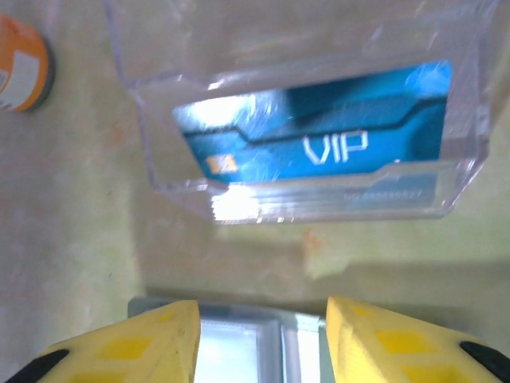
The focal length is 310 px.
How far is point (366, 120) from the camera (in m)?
0.09
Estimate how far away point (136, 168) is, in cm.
17.0
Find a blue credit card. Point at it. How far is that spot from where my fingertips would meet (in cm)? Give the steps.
Where the fingertips would meet: pixel (263, 313), depth ≈ 9.3 cm
Blue credit card: pixel (356, 125), depth ≈ 9.5 cm
Forward = object depth - fingertip depth = 9.5 - 9.3 = 0.2 cm
Right of the fingertips ≈ 2.9 cm
Down from the fingertips ≈ -5.7 cm
Straight-line distance = √(forward² + right² + down²) = √(0.2² + 2.9² + (-5.7)²) = 6.4 cm
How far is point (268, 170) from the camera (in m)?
0.11
